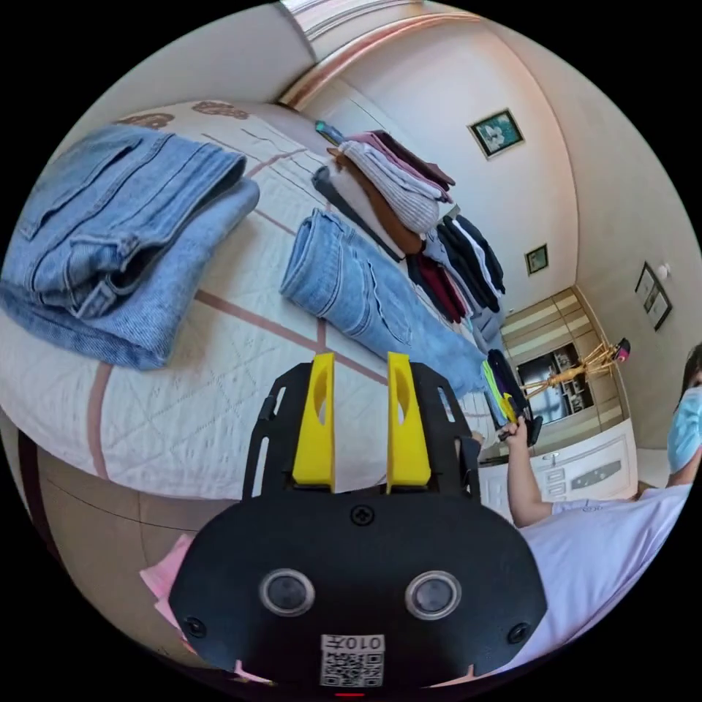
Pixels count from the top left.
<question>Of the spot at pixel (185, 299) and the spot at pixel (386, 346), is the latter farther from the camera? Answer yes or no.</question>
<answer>Yes.</answer>
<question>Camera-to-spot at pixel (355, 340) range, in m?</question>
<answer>0.311 m.</answer>
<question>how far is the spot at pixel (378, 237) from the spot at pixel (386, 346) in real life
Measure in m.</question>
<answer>0.452 m.</answer>
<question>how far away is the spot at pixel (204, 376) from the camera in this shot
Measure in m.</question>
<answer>0.148 m.</answer>
